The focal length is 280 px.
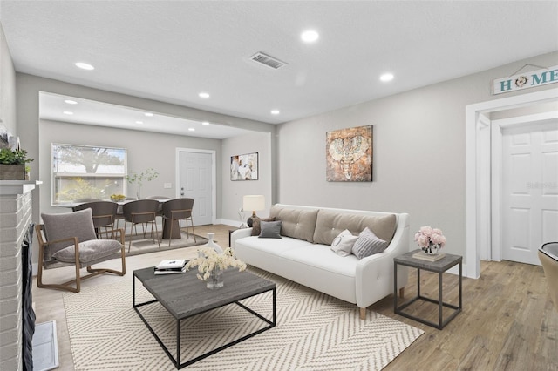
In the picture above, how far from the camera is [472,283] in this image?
10.7ft

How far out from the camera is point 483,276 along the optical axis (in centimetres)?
350

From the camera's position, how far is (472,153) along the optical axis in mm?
3445

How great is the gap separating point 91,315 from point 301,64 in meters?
3.23

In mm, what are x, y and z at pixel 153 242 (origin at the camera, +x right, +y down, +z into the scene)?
(-2421, 1105, 5492)

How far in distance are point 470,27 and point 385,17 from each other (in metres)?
0.79

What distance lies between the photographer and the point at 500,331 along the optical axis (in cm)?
221

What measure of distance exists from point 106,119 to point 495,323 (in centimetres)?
660

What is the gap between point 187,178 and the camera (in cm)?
748

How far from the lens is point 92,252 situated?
3.18 m

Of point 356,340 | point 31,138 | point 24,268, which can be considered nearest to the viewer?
point 24,268

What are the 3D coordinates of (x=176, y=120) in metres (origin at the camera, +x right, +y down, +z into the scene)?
(-2.04, -1.29, 5.66)

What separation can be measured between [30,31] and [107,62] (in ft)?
2.29

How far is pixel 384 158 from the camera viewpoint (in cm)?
436

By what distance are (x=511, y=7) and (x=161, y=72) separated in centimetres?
341

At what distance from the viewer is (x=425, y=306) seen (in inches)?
104

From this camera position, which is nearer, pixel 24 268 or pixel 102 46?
pixel 24 268

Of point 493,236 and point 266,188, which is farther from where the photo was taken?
point 266,188

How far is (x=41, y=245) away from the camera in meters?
3.10

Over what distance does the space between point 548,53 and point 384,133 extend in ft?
6.32

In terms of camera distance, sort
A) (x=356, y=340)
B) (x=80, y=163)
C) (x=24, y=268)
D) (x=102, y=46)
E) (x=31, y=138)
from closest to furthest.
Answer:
(x=24, y=268)
(x=356, y=340)
(x=102, y=46)
(x=31, y=138)
(x=80, y=163)

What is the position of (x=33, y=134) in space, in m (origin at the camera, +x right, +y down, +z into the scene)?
(-2.95, -0.61, 3.41)

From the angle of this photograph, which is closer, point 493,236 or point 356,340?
point 356,340
